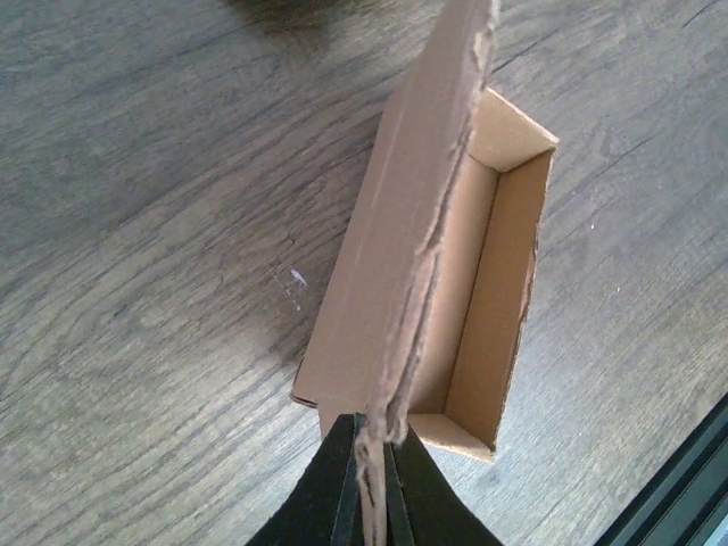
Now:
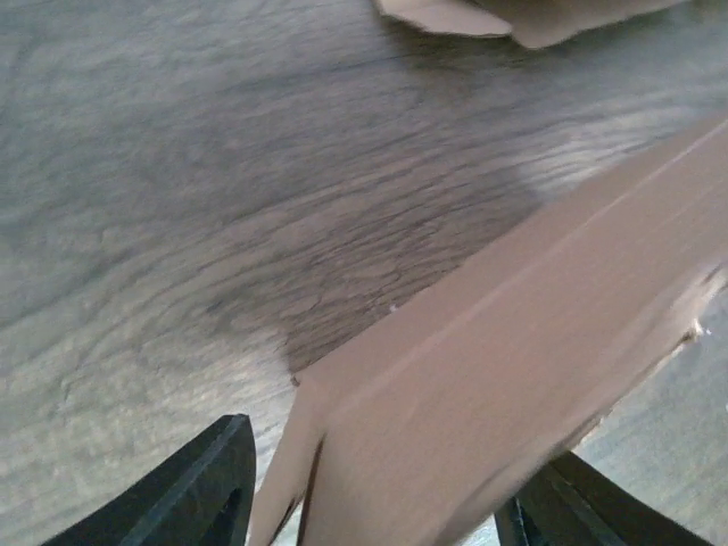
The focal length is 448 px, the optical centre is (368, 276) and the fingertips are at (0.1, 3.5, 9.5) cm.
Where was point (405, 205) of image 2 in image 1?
[284, 173]
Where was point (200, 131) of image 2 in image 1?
[59, 146]
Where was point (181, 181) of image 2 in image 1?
[53, 199]
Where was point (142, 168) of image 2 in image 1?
[9, 195]
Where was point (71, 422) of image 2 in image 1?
[8, 450]
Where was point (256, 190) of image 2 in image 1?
[133, 191]
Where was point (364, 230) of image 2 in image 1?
[249, 205]
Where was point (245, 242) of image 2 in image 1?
[135, 244]
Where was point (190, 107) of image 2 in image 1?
[41, 123]
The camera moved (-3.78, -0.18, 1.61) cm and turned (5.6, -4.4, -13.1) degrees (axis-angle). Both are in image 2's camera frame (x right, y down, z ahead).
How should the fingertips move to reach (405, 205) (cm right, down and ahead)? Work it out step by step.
In image 1: (284, 173)
Lens distortion: small
Without the rotation = (284, 173) rotated by (-5.6, 4.4, 13.1) degrees = (340, 207)
Shift in x = 340 − 405 = -65 px
Pixels from centre = 340 − 368 = -28 px
Depth = (focal length × move right − pixels from centre × move ahead) / shift = (448 × (-3.78) − (-28) × 1.61) / (-65) = (-1693.44 − (-45.08)) / (-65) = -1648.36 / (-65) = 25.4 cm
Right of the camera = (x − centre x) × depth / focal length = (405 − 368) × 25.4 / 448 = 2.1 cm
Down from the camera = (y − centre y) × depth / focal length = (205 − 276) × 25.4 / 448 = -4.0 cm
Offset = (right, down, depth) − fingertips = (2.1, -4.0, 25.4) − (0.1, 3.5, 9.5) = (2.0, -7.5, 15.9) cm
Between the fingers? no
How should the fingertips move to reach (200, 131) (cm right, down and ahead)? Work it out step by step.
In image 1: (59, 146)
Lens distortion: small
Without the rotation = (59, 146) rotated by (-5.6, 4.4, 13.1) degrees = (144, 139)
Shift in x = 144 − 200 = -56 px
Pixels from centre = 144 − 368 = -224 px
Depth = (focal length × move right − pixels from centre × move ahead) / shift = (448 × (-3.78) − (-224) × 1.61) / (-56) = (-1693.44 − (-360.64)) / (-56) = -1332.8 / (-56) = 23.8 cm
Right of the camera = (x − centre x) × depth / focal length = (200 − 368) × 23.8 / 448 = -8.9 cm
Down from the camera = (y − centre y) × depth / focal length = (131 − 276) × 23.8 / 448 = -7.7 cm
Offset = (right, down, depth) − fingertips = (-8.9, -7.7, 23.8) − (0.1, 3.5, 9.5) = (-9.0, -11.2, 14.3) cm
Between the fingers? no
